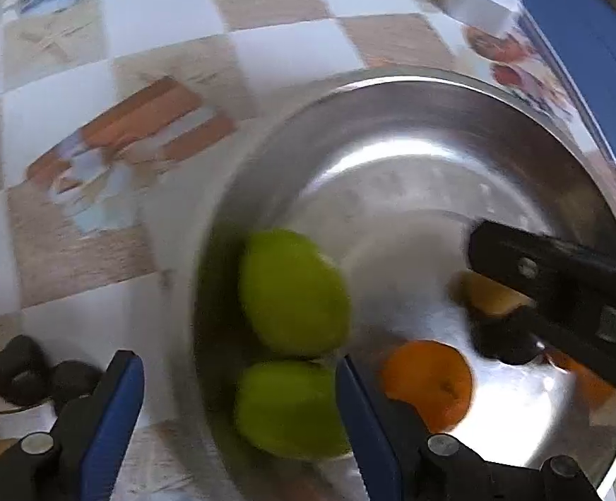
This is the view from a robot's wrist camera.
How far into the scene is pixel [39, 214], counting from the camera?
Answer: 6.8 inches.
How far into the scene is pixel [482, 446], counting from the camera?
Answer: 7.1 inches.
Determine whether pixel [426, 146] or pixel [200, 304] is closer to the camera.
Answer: Pixel [200, 304].
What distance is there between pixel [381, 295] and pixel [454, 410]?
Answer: 2.5 inches.
